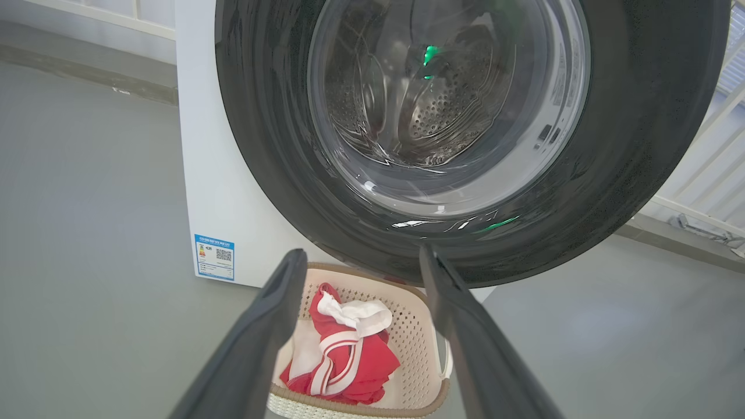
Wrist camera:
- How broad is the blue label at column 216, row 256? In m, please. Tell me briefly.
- Probably around 0.069 m.
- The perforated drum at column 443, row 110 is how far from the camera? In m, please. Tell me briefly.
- I'd say 0.382 m.
